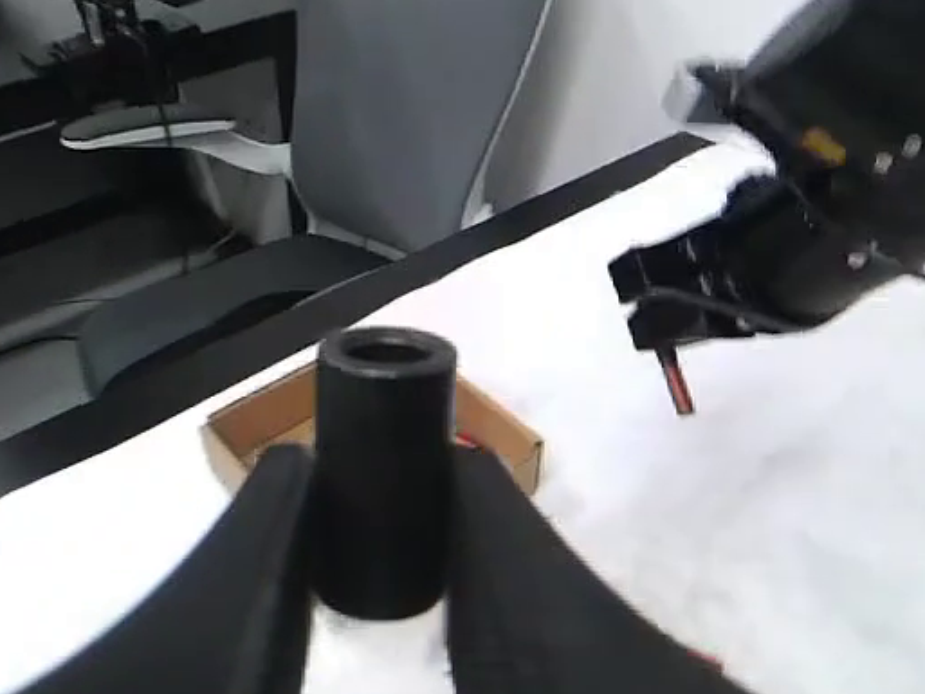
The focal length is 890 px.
Query: What's the depth of the black sleeve in this frame, in metres? Roughly is fine.
Result: Roughly 0.11 metres
Query: I'd like to know the width of the black sleeve. [metres] Roughly is fine.
Result: Roughly 0.02 metres
Query: Figure out the length of the black sleeve. [metres] Roughly is fine.
Result: Roughly 0.04 metres
